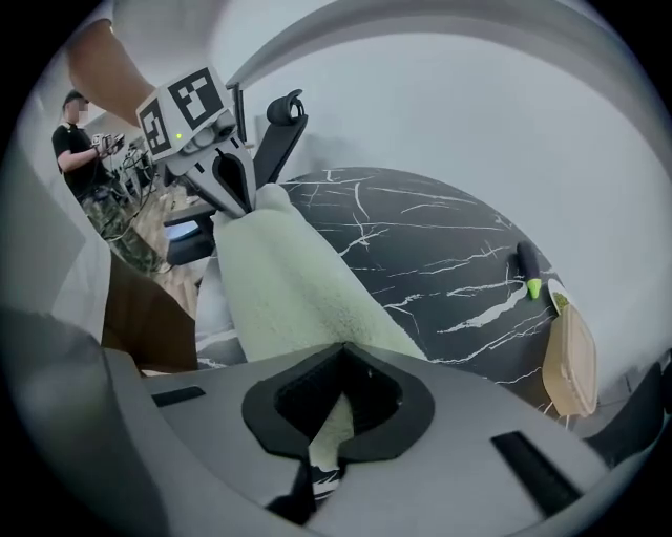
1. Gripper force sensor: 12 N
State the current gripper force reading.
The gripper force sensor reads 12 N.
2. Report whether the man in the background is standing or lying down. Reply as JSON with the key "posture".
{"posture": "standing"}
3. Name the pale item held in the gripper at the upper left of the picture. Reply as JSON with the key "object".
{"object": "towel"}
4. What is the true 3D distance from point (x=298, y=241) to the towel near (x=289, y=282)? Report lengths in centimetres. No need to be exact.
5 centimeters
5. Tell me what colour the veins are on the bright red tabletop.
The tabletop is black, with white veins.
